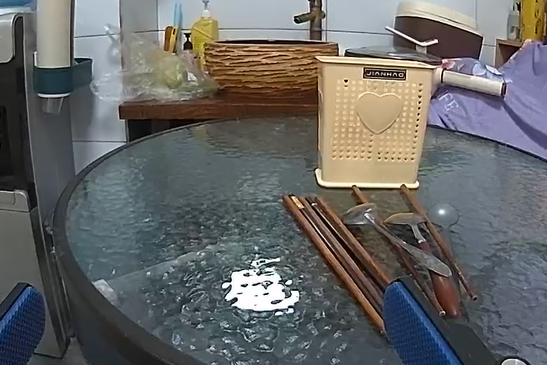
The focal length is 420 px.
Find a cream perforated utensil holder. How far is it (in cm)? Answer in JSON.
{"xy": [374, 104], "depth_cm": 46.7}
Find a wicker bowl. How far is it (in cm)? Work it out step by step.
Location: (244, 66)
Endpoints: (271, 40), (271, 92)
Size in pixels = 92 - 40 = 52 px
Actual size ≈ 13.4 cm
Depth = focal length × actual size / size in pixels = 420 × 13.4 / 52 = 108.2 cm
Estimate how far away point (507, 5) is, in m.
1.261
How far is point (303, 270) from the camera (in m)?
0.341
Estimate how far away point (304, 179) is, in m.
0.544
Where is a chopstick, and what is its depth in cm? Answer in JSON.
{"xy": [293, 209], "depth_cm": 43.9}
